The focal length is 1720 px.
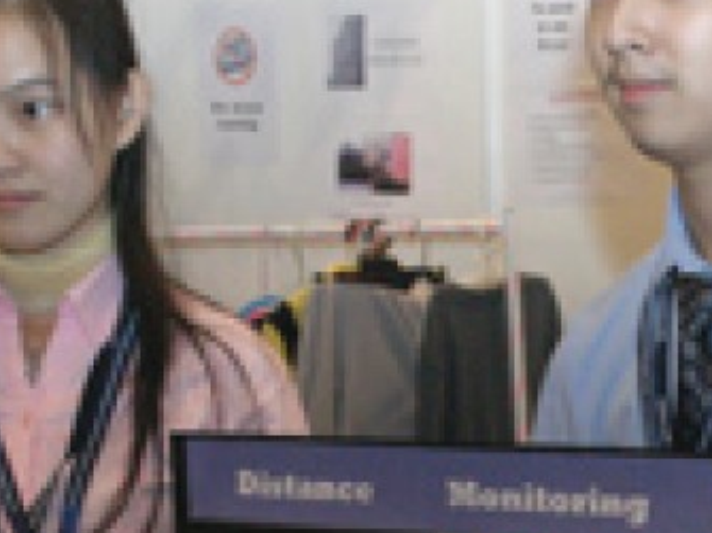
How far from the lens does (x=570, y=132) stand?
4218 mm

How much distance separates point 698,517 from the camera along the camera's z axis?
153 cm

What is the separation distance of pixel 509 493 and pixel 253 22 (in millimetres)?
2979

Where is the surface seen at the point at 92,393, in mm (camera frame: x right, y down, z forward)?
(-322, 157, 2176)

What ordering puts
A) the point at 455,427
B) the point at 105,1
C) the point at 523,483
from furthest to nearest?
the point at 455,427 > the point at 105,1 > the point at 523,483

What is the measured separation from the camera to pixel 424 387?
385 centimetres

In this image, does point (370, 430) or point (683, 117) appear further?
point (370, 430)

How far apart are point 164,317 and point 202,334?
6cm

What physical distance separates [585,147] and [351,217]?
615mm

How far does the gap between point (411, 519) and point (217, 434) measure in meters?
0.22

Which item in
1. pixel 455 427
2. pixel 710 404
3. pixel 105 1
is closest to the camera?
pixel 710 404

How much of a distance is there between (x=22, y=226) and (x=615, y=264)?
2262 millimetres

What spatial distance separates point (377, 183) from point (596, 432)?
230 centimetres

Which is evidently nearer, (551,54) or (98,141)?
(98,141)

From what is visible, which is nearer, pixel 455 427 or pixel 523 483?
pixel 523 483

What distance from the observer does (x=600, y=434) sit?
2088 millimetres

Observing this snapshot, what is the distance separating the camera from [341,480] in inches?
66.5

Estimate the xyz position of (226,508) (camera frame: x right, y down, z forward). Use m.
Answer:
(-0.13, 0.24, 1.74)

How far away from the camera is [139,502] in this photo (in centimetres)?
214

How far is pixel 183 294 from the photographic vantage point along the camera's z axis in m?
2.33

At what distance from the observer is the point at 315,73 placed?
173 inches

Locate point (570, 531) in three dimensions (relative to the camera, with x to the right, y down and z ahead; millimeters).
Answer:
(197, 245, 1579)

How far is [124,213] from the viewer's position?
2.33 m
